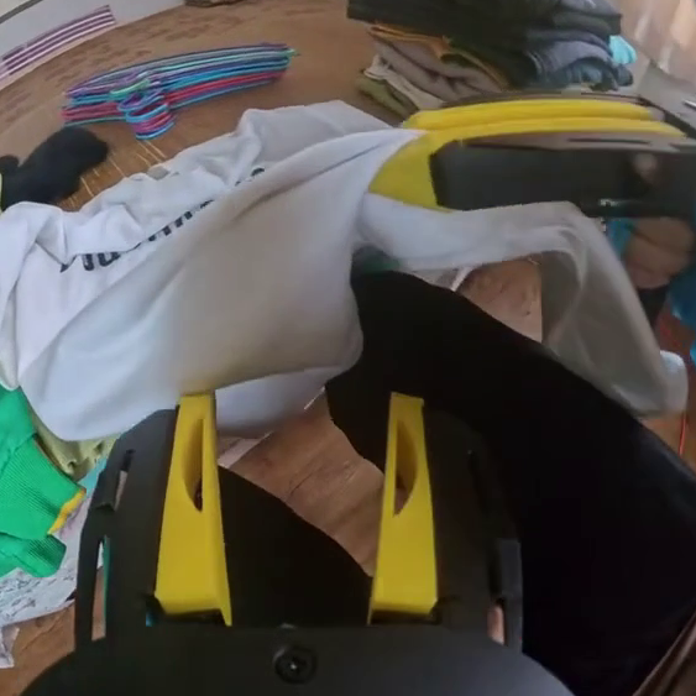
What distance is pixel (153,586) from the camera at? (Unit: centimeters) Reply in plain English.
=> In camera coordinates, pixel (153,586) has a depth of 5.2 centimeters.
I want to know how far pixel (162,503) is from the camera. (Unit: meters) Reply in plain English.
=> The camera is separated from pixel (162,503) by 0.070 meters.
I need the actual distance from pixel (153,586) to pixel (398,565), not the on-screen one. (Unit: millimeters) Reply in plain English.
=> Measured in 3D, the distance from pixel (153,586) to pixel (398,565) is 51 millimeters.
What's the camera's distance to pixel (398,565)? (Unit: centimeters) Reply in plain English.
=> The z-distance from the camera to pixel (398,565) is 6.3 centimeters.
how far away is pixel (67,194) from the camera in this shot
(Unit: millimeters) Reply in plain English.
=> The camera sees pixel (67,194) at a depth of 464 millimeters.
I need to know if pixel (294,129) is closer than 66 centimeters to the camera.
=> yep
